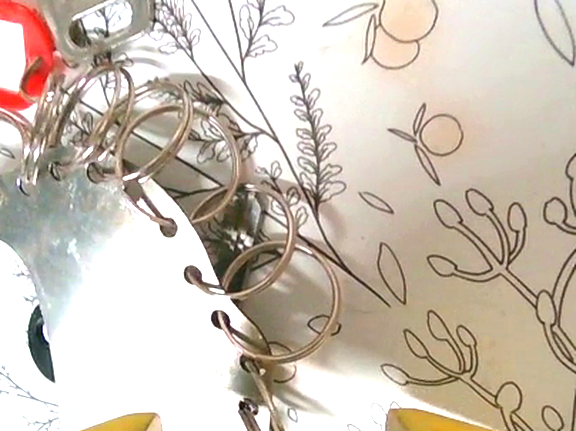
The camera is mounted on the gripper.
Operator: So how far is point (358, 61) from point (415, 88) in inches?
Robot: 0.4 inches
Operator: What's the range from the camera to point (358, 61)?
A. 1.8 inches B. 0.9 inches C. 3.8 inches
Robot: C
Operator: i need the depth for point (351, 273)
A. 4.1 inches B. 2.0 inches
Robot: A
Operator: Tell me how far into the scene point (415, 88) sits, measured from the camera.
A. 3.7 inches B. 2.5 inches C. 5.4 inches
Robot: A
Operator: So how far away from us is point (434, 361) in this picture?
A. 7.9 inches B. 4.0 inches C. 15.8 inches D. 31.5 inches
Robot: B
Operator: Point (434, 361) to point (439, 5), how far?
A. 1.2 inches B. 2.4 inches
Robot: B
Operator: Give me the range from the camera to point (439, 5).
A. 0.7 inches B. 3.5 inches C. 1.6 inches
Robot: B
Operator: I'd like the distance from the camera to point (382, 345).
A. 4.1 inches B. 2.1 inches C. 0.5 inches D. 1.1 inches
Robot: A
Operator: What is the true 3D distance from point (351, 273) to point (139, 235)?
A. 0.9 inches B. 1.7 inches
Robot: B
